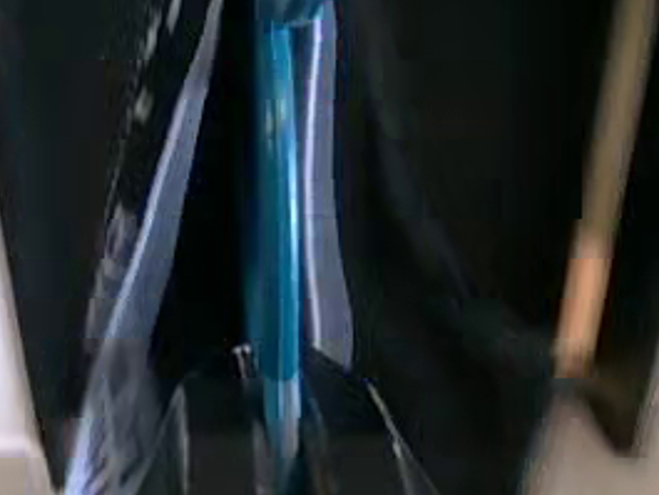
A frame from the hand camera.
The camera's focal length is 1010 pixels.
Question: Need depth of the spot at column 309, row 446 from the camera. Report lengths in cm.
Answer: 8.1

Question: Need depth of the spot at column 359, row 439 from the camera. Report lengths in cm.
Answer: 8.2

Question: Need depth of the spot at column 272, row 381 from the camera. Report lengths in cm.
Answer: 8.8

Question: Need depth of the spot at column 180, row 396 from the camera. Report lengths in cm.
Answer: 9.0

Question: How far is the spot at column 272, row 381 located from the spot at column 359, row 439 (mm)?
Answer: 10

